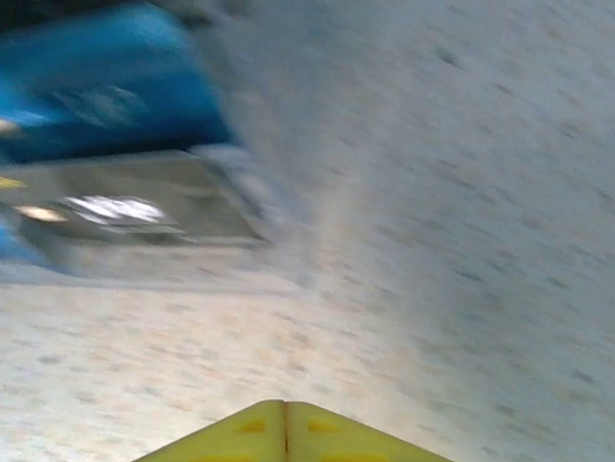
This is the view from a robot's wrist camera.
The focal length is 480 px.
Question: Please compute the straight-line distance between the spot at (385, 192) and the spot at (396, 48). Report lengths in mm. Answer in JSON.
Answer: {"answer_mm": 48}

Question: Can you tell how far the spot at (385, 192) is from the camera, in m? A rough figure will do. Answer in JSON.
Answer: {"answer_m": 0.15}

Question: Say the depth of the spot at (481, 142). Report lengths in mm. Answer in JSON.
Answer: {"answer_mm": 146}

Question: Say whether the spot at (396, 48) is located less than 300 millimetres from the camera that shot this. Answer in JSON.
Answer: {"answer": true}

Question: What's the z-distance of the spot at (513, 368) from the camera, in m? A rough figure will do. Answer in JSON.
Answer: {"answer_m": 0.13}

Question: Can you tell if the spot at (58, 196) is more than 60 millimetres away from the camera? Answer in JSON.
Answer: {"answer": true}

